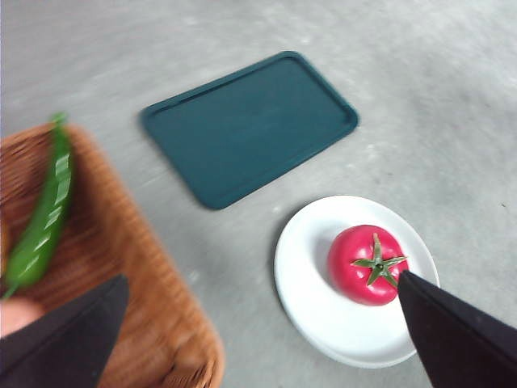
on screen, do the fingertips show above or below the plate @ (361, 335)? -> Above.
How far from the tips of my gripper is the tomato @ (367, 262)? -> 26.2 cm.
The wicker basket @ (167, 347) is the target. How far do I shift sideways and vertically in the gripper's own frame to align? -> Left by 9.0 cm / down by 17.9 cm.
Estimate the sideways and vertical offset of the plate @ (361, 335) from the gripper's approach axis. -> Right by 10.0 cm / down by 20.3 cm.
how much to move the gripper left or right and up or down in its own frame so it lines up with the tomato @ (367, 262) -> Right by 10.0 cm / down by 11.9 cm.
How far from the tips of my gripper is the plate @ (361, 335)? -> 30.5 cm.
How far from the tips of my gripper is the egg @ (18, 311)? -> 27.0 cm.
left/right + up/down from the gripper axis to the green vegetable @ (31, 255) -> Left by 20.6 cm / down by 9.2 cm.
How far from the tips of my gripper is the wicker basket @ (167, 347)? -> 25.8 cm.
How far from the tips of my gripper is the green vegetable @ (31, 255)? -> 28.8 cm.
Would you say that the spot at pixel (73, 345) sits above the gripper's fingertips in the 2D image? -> No.
